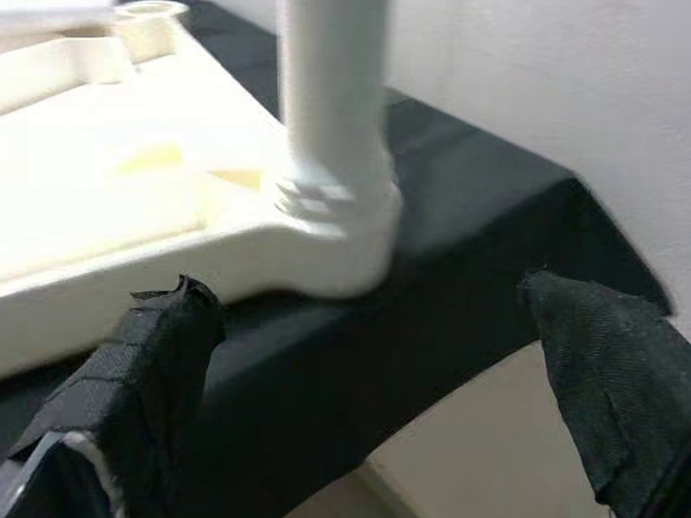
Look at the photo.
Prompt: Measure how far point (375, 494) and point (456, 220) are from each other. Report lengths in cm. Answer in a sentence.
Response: A string stretched from point (375, 494) to point (456, 220) would measure 70.2 cm.

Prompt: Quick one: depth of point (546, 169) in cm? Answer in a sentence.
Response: Measured from the camera, point (546, 169) is 33.8 cm away.

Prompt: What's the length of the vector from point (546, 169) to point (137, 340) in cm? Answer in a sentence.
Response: The straight-line distance between point (546, 169) and point (137, 340) is 32.3 cm.

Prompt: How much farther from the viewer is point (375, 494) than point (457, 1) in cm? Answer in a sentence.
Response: Compared with point (457, 1), point (375, 494) is farther from the lens by 47.6 cm.

